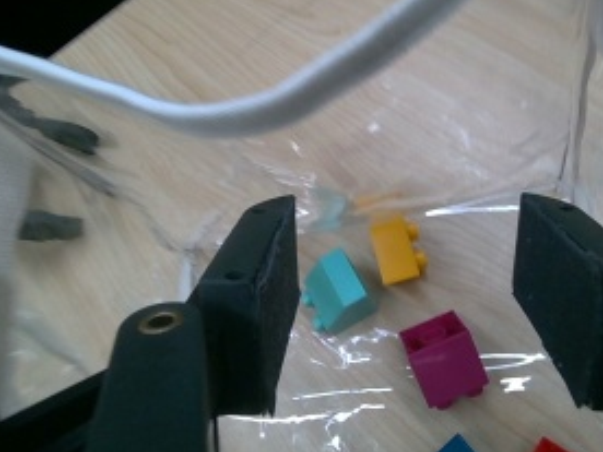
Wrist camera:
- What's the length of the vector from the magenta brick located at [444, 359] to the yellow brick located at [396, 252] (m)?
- 0.057 m
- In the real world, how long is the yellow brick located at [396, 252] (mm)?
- 35 mm
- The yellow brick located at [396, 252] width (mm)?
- 22 mm
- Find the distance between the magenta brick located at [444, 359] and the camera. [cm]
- 22.2 cm
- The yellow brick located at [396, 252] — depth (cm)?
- 24.4 cm
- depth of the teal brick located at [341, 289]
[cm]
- 24.3 cm
